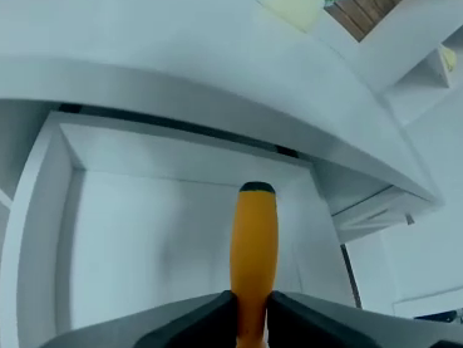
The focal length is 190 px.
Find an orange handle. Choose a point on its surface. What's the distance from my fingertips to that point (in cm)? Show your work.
Where the fingertips would meet: pixel (263, 286), depth ~ 11.0 cm
Orange handle: pixel (254, 245), depth ~ 9.8 cm
Forward = object depth - fingertip depth = 9.8 - 11.0 = -1.2 cm
Right of the fingertips ~ -0.6 cm
Down from the fingertips ~ -2.9 cm
Total distance = sqrt(forward**2 + right**2 + down**2) = sqrt((-1.2)**2 + (-0.6)**2 + (-2.9)**2) = 3.2 cm
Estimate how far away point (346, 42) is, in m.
0.482
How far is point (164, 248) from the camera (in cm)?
21.1
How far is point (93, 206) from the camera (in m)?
0.183
